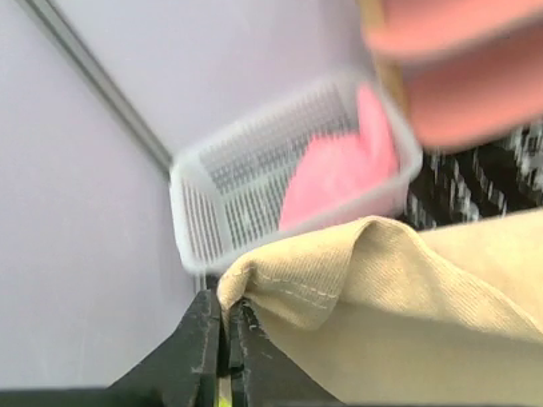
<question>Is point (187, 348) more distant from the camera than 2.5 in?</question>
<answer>yes</answer>
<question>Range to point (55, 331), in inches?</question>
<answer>19.9 in</answer>
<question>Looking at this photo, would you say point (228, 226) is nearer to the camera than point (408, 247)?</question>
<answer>no</answer>
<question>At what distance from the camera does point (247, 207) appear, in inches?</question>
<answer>34.2 in</answer>
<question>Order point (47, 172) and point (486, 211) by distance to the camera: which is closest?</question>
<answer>point (47, 172)</answer>
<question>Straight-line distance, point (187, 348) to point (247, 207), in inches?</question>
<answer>30.5 in</answer>
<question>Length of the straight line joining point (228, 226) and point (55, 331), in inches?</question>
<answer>15.5 in</answer>
